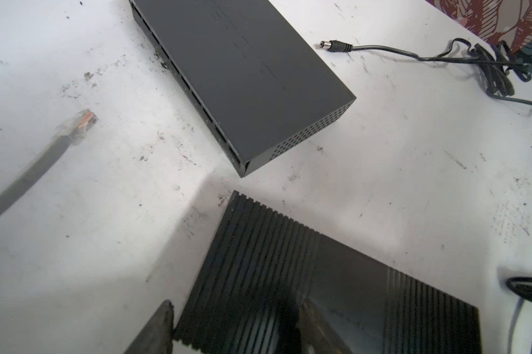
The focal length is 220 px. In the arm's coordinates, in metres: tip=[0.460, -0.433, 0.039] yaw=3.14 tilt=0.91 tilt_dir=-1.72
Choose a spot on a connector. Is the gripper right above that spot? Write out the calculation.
Connector: at (333, 45)
Where the gripper would land: (233, 312)
Error right in the picture ≈ 0.100 m
Error up in the picture ≈ 0.205 m
Picture right, in the arm's axes = (cos(yaw), sin(yaw)) = (cos(3.14), sin(3.14)) = (-1.000, 0.002)
Picture up, in the arm's axes = (-sin(yaw), cos(yaw)) = (-0.002, -1.000)
Move = error right × picture right + error up × picture up = 0.100 × (-1.000, 0.002) + 0.205 × (-0.002, -1.000) = (-0.100, -0.205) m
Goal = tip + move = (0.460, -0.433) + (-0.100, -0.205) = (0.360, -0.638) m
Length of the move = √((-0.100)² + (-0.205)²) = 0.228 m
Lined up (within 0.02 m)? 0.228 ≥ 0.02, so no
